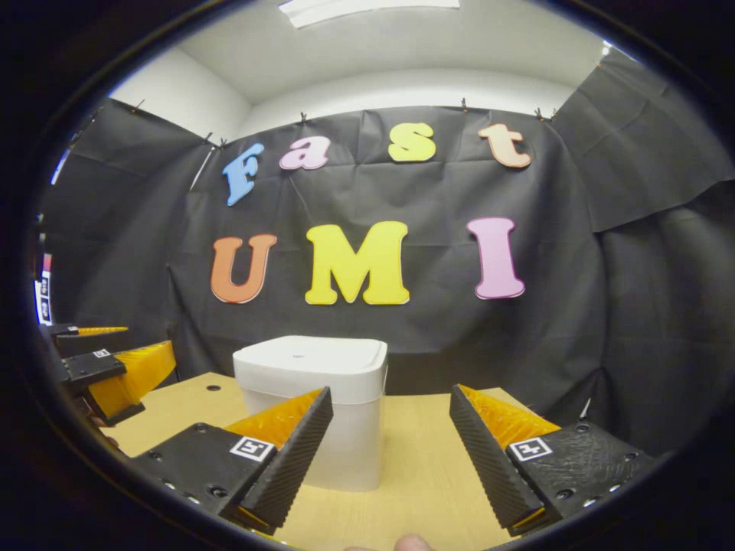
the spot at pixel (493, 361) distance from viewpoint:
668 mm
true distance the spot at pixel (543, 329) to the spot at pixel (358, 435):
704 mm
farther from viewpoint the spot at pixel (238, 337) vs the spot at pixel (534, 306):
The spot at pixel (238, 337)
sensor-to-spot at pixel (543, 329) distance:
625 mm
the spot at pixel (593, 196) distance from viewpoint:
560 mm
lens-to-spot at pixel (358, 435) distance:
230 mm
